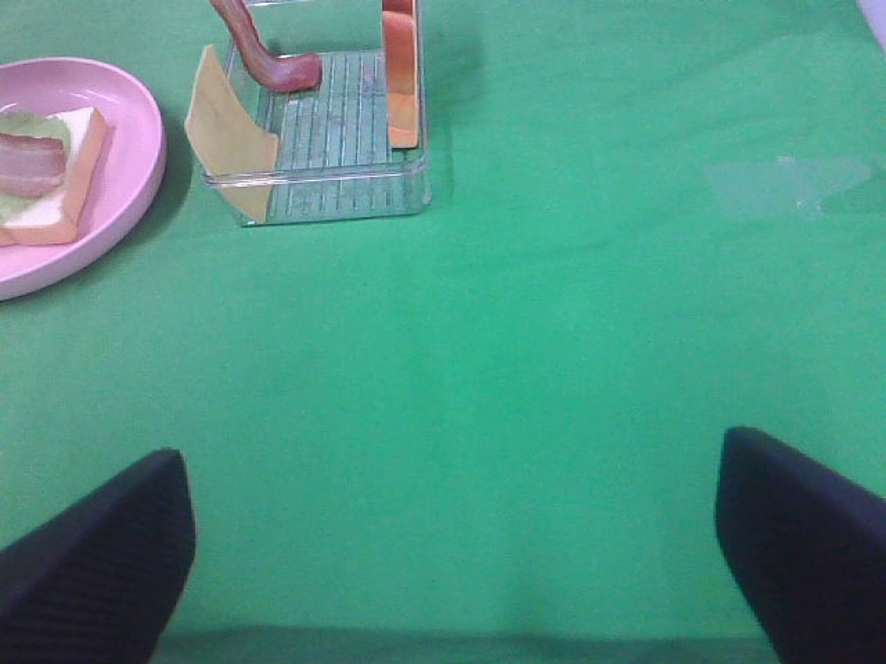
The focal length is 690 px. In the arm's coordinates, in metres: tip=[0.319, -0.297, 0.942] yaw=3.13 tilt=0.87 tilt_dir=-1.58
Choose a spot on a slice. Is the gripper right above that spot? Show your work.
Slice: at (47, 222)
Spot straight below the gripper: (432, 610)
Error right in the picture: about -0.232 m
Error up in the picture: about 0.217 m
Picture right, in the arm's axes = (cos(yaw), sin(yaw)) = (cos(3.13), sin(3.13)) = (-1.000, 0.012)
Picture up, in the arm's axes = (-sin(yaw), cos(yaw)) = (-0.012, -1.000)
Move = error right * picture right + error up * picture up = -0.232 * (-1.000, 0.012) + 0.217 * (-0.012, -1.000) = (0.229, -0.220) m
Goal = tip + move = (0.319, -0.297) + (0.229, -0.220) = (0.548, -0.517) m
Distance to move = sqrt(0.229^2 + (-0.220)^2) = 0.318 m
Lined up (within 0.02 m)? 0.318 >= 0.02, so no
